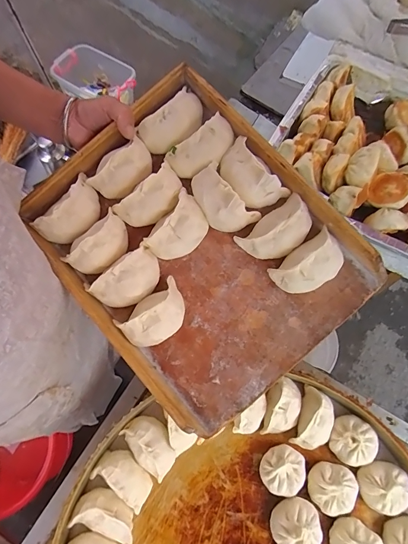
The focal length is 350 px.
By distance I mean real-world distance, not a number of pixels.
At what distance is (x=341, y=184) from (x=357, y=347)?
2.679 ft

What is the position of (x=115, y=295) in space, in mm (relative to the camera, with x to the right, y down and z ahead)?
(-109, 29, 425)

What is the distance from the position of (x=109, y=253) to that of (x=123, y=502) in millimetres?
356

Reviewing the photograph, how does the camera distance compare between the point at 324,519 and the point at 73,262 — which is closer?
the point at 73,262

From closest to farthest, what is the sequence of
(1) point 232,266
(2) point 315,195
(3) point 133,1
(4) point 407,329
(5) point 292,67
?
(2) point 315,195 < (1) point 232,266 < (5) point 292,67 < (4) point 407,329 < (3) point 133,1

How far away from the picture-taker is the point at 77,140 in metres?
0.47

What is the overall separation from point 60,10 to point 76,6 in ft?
0.26

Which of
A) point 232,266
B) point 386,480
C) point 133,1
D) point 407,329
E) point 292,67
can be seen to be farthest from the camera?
point 133,1

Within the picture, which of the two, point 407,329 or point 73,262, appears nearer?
point 73,262

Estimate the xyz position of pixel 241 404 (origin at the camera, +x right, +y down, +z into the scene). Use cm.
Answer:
(4.6, 16.3, 42.6)

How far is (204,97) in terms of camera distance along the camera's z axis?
455 mm

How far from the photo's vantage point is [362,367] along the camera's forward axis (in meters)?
1.28

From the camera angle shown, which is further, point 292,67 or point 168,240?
point 292,67

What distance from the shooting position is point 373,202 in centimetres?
69.8

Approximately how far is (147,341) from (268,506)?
0.33m

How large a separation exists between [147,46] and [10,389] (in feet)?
5.95

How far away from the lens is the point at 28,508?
0.92m

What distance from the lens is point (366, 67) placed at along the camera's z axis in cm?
79.8

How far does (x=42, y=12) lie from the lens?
1677 mm

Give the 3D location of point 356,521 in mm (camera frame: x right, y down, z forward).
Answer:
(218, 357, 495)

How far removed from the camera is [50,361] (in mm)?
428

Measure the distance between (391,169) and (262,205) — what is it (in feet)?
1.48

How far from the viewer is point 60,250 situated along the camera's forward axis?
0.47 metres
